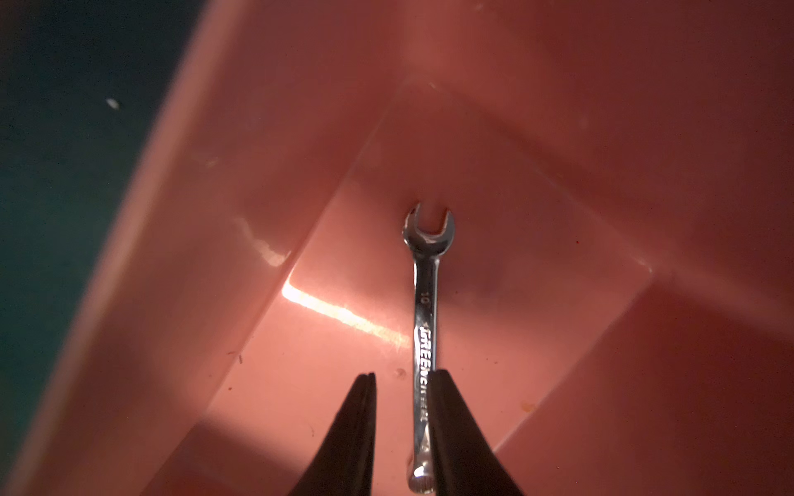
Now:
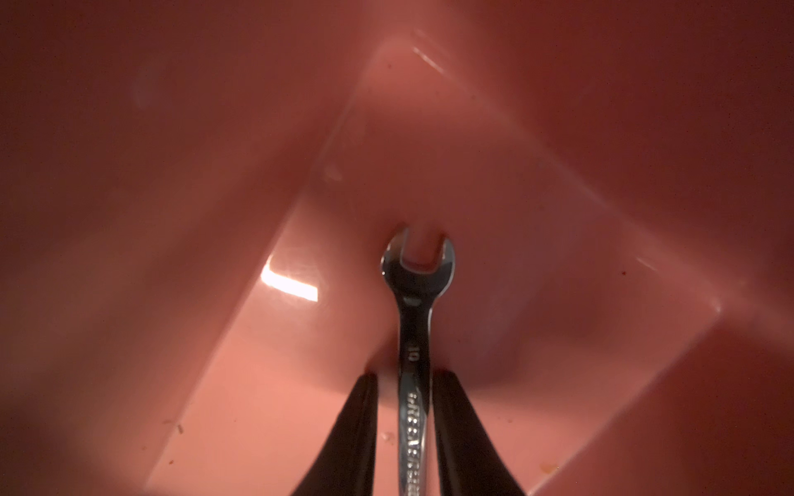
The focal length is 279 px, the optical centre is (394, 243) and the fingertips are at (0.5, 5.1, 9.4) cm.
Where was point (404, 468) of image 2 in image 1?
[418, 395]
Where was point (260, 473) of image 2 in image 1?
[299, 400]
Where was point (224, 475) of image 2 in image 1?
[272, 402]
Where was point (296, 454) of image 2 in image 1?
[329, 388]
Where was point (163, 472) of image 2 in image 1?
[223, 397]
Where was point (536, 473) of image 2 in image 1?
[518, 412]
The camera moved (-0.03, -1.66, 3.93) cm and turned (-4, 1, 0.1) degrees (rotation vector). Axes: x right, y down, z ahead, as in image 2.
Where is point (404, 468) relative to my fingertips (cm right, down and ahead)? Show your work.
Same point in image 1: (418, 395)
Lens distortion: small
Without the rotation = (418, 395) rotated by (4, -1, -0.1) degrees = (413, 370)
Disparity in y = 370 - 468 = -98 px
Pixels from centre = 370 - 243 = 127 px
Depth = (focal length * move down - pixels from centre * move ahead) / disparity = (279 * (-1.66) - 127 * 3.93) / (-98) = (-463.14 - 499.11) / (-98) = -962.25 / (-98) = 9.8 cm
Right of the camera ≈ 0.4 cm
Down from the camera ≈ 7.5 cm
Offset = (right, down, depth) - fingertips = (0.4, 7.5, 9.8) - (0.5, 5.1, 9.4) = (-0.1, 2.4, 0.4) cm
Would the fingertips close on that exact spot? no
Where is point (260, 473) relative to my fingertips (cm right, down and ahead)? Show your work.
Same point in image 1: (299, 400)
Lens distortion: small
Without the rotation = (299, 400) rotated by (4, -1, -0.1) degrees = (297, 376)
Disparity in y = 376 - 473 = -97 px
Pixels from centre = 376 - 243 = 133 px
Depth = (focal length * move down - pixels from centre * move ahead) / disparity = (279 * (-1.66) - 133 * 3.93) / (-97) = (-463.14 - 522.69) / (-97) = -985.83 / (-97) = 10.2 cm
Right of the camera ≈ -4.9 cm
Down from the camera ≈ 7.9 cm
Offset = (right, down, depth) - fingertips = (-4.9, 7.9, 10.2) - (0.5, 5.1, 9.4) = (-5.4, 2.8, 0.8) cm
Would the fingertips close on that exact spot? no
